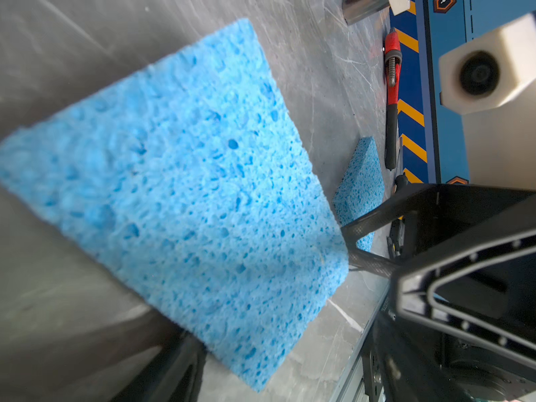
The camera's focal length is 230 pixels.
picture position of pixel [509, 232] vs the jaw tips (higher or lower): higher
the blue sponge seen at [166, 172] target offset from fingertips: 3.6 cm to the left, 6.5 cm up and 0.2 cm back
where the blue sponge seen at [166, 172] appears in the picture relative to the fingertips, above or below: above
